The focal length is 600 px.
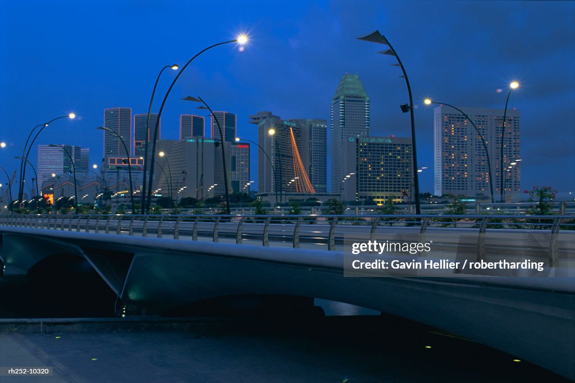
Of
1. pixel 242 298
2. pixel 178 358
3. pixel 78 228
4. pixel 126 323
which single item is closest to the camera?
pixel 178 358

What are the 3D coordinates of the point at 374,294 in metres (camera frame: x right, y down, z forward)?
(2.05, 2.41, 13.98)

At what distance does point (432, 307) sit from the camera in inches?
476

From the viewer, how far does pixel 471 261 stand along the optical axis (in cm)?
1062

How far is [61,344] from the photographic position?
63.3 feet

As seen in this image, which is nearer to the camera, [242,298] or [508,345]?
[508,345]

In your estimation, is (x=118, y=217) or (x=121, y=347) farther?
(x=118, y=217)

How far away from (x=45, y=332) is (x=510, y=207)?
21303 mm

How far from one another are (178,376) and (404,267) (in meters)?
7.54

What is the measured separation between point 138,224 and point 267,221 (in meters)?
17.7

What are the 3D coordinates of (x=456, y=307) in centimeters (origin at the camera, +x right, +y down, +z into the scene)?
(323, 222, 1141)

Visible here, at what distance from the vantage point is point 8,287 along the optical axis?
4988cm

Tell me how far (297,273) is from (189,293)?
11.3 metres

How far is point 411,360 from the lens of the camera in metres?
18.3

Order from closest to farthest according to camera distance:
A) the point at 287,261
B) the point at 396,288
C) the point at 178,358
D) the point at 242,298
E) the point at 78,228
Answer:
the point at 396,288
the point at 287,261
the point at 178,358
the point at 242,298
the point at 78,228

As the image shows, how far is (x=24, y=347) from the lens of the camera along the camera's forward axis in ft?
59.9

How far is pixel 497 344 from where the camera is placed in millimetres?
11031

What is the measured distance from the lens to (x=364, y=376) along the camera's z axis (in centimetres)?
1616

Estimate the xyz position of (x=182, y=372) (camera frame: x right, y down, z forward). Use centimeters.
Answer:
(-293, 503, 1661)

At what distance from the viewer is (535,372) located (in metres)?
16.2

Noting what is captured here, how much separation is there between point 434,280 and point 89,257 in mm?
26577

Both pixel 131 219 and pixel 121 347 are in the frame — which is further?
pixel 131 219

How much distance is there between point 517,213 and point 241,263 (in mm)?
14776
